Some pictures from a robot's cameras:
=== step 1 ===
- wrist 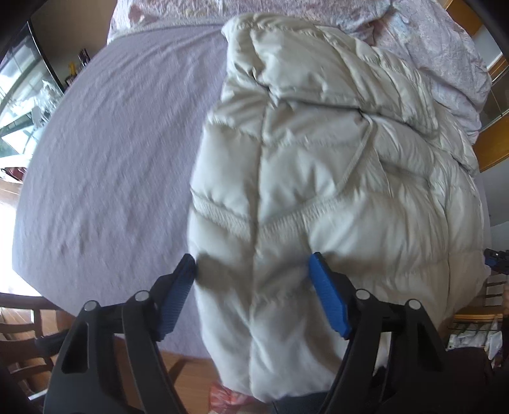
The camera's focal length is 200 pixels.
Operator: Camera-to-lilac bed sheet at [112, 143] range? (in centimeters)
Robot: Approx. 15.2 cm.
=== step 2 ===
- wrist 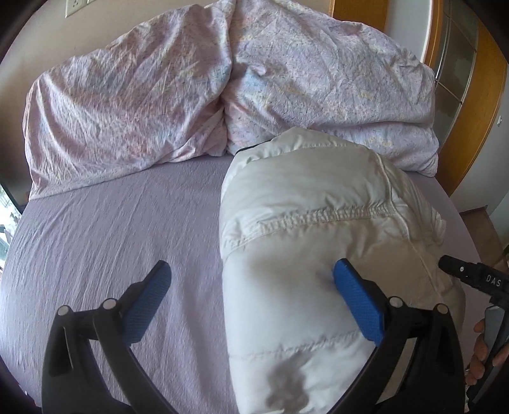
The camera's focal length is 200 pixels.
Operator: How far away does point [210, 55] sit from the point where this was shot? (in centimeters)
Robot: Approx. 26.0 cm.
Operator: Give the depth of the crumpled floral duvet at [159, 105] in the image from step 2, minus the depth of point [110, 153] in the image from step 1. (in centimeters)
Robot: 11.3 cm.
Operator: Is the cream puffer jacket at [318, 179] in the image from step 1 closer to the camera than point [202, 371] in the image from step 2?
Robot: Yes.
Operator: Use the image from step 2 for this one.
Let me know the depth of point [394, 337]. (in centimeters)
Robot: Approx. 4.3 cm.
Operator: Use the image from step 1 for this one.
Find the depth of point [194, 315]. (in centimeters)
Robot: Approx. 13.1 cm.
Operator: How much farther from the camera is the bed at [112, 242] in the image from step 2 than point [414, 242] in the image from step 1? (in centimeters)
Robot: 10.1 cm.
